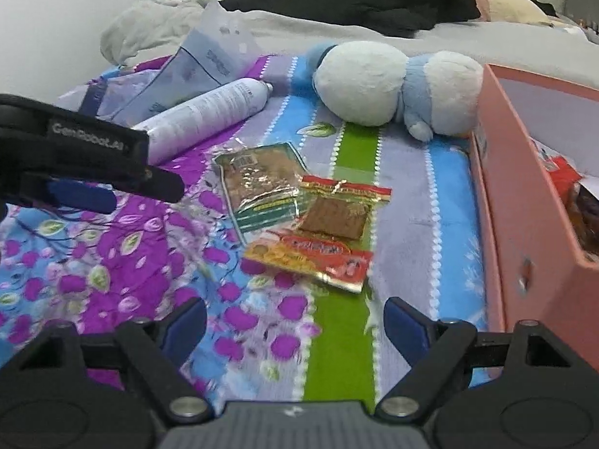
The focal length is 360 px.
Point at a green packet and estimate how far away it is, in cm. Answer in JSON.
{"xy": [261, 181], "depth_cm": 37.4}
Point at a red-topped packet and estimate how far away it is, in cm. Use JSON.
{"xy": [341, 208], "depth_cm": 33.6}
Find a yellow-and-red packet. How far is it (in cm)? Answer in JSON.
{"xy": [314, 259], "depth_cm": 26.8}
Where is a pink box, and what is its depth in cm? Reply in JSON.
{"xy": [528, 218], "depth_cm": 18.5}
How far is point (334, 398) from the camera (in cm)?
19.5
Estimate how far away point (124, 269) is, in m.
0.281
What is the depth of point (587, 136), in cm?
32.8
